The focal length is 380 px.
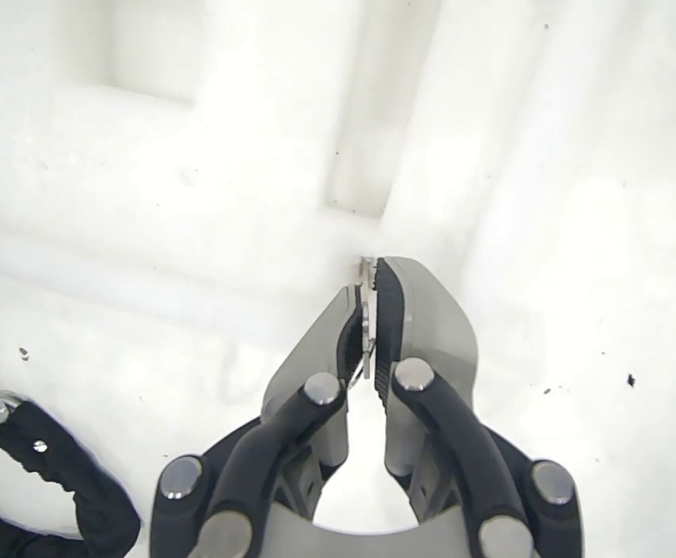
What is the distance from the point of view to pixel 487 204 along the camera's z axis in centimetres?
14.1

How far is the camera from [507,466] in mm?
66

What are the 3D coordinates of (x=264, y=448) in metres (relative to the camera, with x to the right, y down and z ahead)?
(-0.014, 0.032, 0.071)

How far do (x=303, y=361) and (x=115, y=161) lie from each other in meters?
0.123

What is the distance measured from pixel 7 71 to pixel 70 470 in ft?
0.771

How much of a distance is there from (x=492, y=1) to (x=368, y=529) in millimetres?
306

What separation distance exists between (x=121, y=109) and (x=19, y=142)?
67 millimetres

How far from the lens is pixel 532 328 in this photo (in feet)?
0.588

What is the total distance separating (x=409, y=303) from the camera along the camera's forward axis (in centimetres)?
9.3

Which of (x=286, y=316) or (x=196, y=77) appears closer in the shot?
(x=196, y=77)

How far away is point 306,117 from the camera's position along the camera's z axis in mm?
131

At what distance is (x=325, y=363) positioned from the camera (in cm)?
9.6

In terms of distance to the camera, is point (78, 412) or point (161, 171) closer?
point (161, 171)

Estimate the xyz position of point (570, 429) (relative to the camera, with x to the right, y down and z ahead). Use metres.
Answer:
(0.134, 0.088, 0.199)

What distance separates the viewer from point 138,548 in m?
0.309

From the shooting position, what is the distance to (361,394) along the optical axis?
0.212 meters
